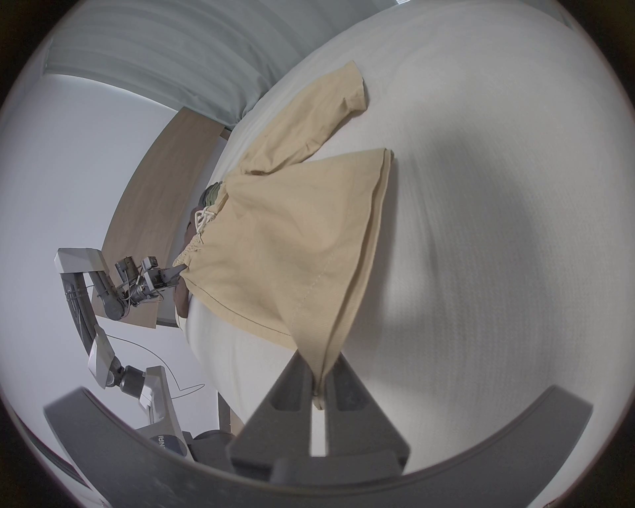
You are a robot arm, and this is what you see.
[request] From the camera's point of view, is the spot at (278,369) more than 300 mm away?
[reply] No
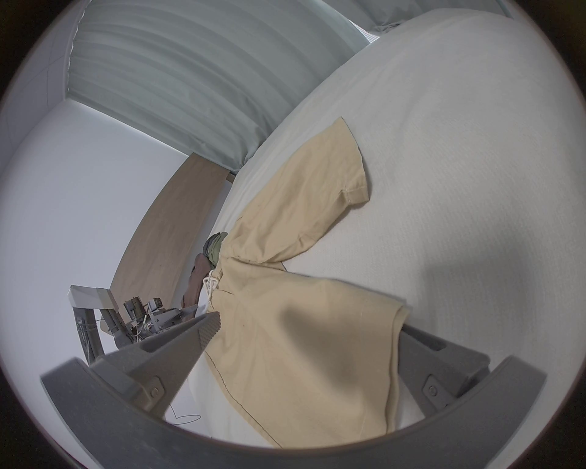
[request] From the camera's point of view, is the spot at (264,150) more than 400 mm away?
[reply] Yes
